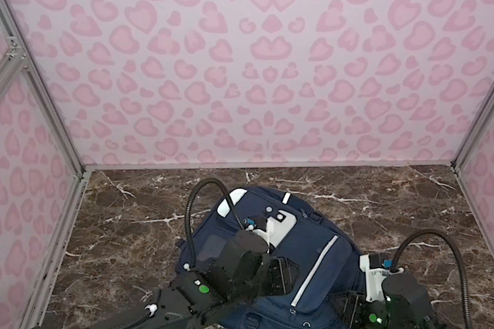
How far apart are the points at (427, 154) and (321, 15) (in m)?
0.59
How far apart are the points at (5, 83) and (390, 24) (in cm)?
87.7
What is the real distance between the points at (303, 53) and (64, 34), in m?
0.57
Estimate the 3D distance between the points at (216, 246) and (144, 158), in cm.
46.3
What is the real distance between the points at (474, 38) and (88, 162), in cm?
112.6
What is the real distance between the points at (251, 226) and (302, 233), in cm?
30.9
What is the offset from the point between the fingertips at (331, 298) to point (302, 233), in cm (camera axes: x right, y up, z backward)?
-4.0, 12.2, -15.0
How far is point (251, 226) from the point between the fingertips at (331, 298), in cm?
26.3
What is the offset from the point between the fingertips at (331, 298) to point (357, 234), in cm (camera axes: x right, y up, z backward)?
12.0, 11.3, -23.5
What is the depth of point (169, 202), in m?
1.15
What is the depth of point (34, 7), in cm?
89.4
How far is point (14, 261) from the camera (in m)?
0.96
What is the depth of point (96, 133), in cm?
118.0
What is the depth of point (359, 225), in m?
1.09
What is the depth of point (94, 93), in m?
1.07
